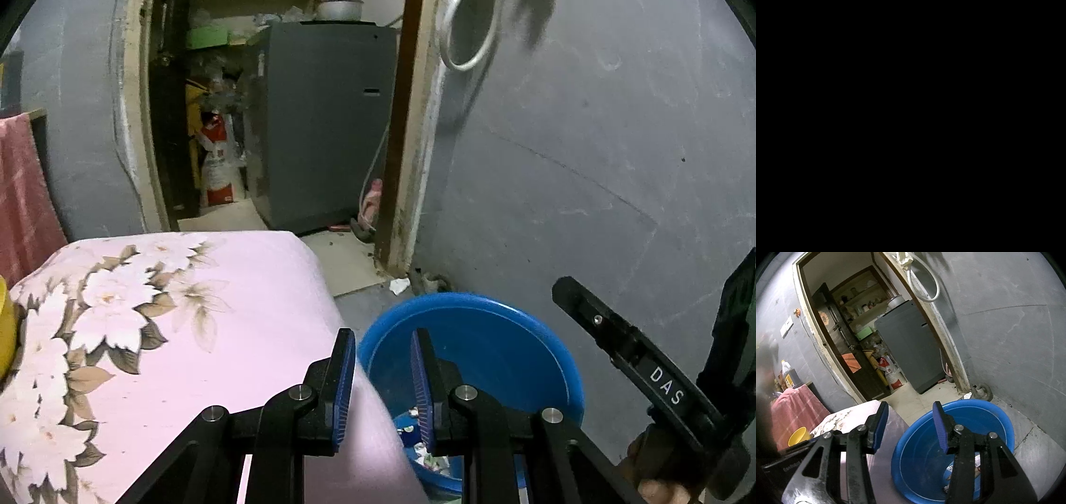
**At what distance from the camera does the basin located at x=979, y=420 appear? [cm]**
About 25.5 centimetres.

**Which is at a greater distance from the camera, pixel x=935, y=332 or pixel x=1004, y=326?**
Pixel x=935, y=332.

**Estimate how far the basin located at x=979, y=420 lies from pixel x=811, y=329 in the physical scene. [cm]**
About 97.7 centimetres.

**If you measured straight from pixel x=871, y=341 to pixel x=1004, y=326 with a ruler, what would you get? [cm]**
About 167.3 centimetres.

